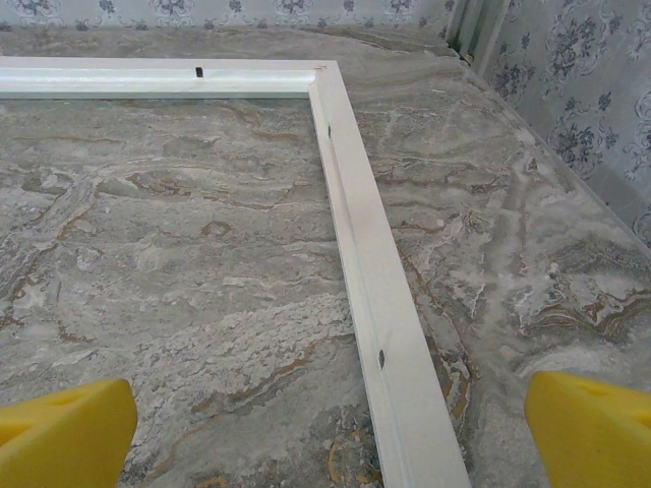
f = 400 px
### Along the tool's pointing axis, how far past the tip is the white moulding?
19 millimeters.

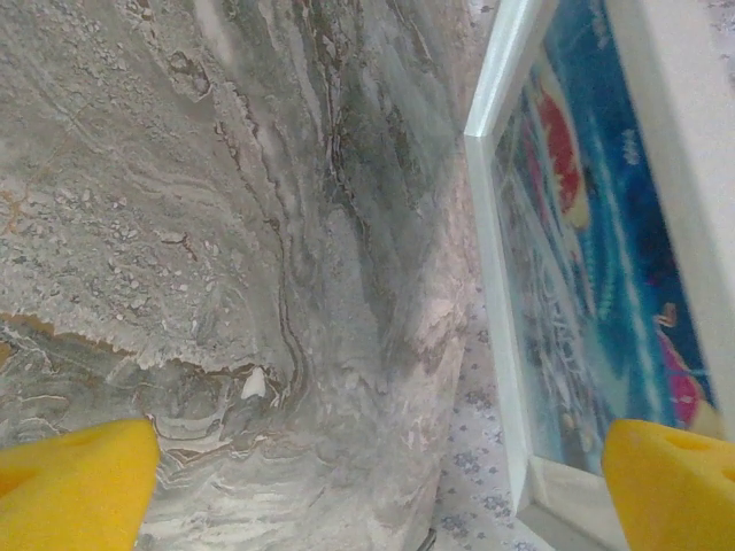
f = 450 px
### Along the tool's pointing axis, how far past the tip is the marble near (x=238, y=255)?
138 millimeters.

